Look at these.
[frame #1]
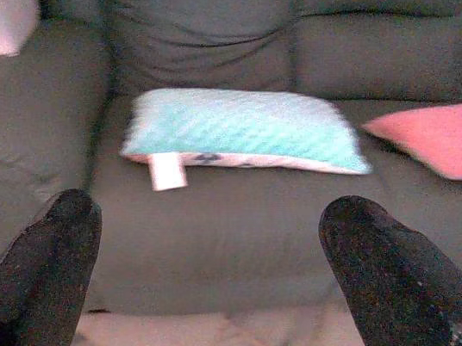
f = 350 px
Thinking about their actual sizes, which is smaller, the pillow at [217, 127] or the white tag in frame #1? the white tag
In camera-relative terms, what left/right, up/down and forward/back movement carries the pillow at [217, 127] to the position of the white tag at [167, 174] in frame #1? left: 8.2 cm, down: 7.9 cm, back: 3.0 cm
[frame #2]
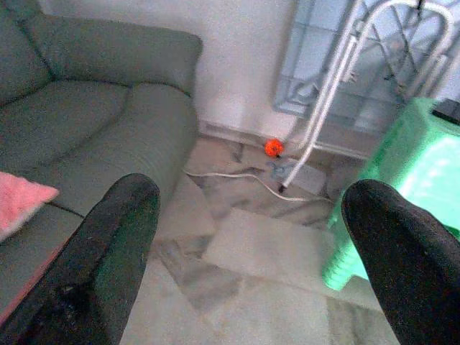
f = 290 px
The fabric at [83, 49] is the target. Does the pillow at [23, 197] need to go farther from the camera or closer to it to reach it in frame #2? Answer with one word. farther
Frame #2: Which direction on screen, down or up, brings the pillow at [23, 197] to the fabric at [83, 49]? up
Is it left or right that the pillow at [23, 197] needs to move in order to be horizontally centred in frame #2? right
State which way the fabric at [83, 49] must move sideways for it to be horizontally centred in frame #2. right
